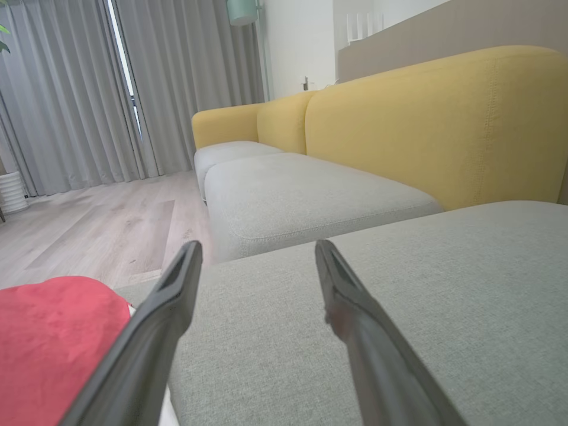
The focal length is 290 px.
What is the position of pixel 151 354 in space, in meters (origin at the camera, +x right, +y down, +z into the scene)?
(-0.032, 0.034, 0.066)

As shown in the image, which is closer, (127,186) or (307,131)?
(307,131)

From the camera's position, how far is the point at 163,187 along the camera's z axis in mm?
2725

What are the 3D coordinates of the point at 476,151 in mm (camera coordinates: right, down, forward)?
(453, -144, 723)

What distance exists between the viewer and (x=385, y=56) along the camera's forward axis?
143.5 cm

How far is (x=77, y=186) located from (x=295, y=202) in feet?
11.23

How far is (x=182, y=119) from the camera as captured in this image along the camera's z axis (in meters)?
3.33

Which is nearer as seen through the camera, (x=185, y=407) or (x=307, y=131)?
(x=185, y=407)

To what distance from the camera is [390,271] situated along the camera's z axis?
0.37 m

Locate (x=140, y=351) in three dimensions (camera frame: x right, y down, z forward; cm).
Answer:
(-3.4, 3.3, 6.4)

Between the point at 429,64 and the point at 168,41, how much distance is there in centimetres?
312.2

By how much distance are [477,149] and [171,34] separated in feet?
11.16

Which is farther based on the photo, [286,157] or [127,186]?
[127,186]

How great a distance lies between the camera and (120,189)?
2890 millimetres

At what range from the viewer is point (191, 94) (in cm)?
329.5

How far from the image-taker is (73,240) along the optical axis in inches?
63.88

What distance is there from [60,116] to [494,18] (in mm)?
3697

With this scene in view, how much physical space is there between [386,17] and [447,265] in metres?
1.85

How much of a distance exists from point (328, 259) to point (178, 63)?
3.70 m

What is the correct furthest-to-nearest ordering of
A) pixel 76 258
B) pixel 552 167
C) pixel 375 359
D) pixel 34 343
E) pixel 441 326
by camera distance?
pixel 76 258 → pixel 552 167 → pixel 441 326 → pixel 34 343 → pixel 375 359

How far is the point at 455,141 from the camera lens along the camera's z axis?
759 millimetres

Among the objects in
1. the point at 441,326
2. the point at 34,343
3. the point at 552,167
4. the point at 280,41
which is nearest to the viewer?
the point at 34,343

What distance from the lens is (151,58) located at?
3080 millimetres
